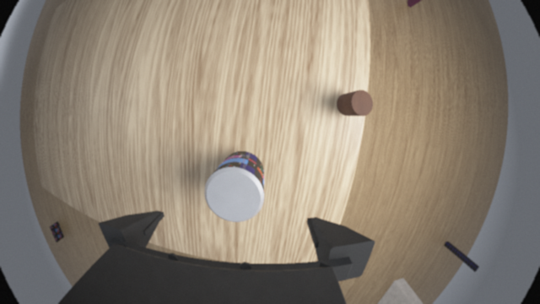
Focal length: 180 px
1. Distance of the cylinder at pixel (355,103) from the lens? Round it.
24 cm
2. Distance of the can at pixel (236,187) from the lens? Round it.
21 cm
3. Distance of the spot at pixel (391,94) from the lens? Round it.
109 cm
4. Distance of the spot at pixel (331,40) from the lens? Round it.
28 cm
